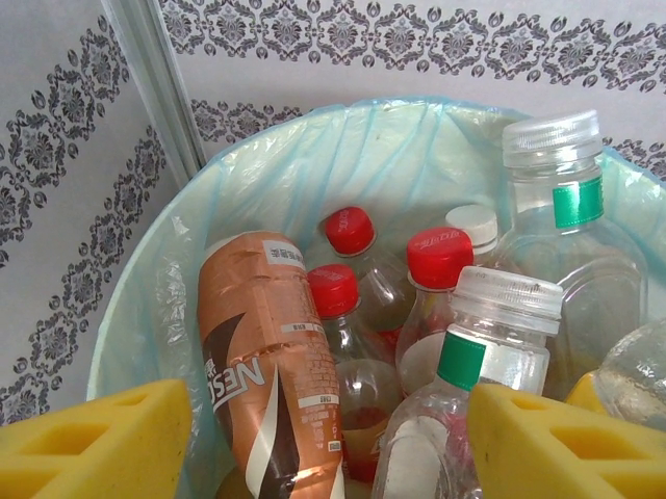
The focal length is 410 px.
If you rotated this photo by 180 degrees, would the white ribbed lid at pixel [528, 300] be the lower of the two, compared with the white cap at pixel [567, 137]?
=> no
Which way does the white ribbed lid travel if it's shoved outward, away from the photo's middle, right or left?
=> right
